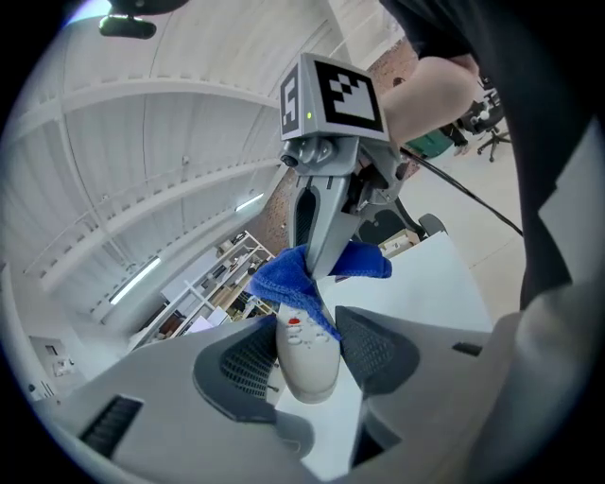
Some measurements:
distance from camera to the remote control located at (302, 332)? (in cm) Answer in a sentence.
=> The remote control located at (302, 332) lies at roughly 8.3 cm from the camera.
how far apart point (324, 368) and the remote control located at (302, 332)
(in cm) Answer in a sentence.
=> Point (324, 368) and the remote control located at (302, 332) are 2.6 cm apart.
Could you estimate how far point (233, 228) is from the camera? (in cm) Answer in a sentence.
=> Point (233, 228) is at a depth of 411.5 cm.
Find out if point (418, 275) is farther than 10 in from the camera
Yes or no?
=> Yes
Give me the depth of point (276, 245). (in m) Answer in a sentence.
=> Looking through the camera, point (276, 245) is about 5.730 m away.
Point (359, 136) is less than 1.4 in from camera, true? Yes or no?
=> No
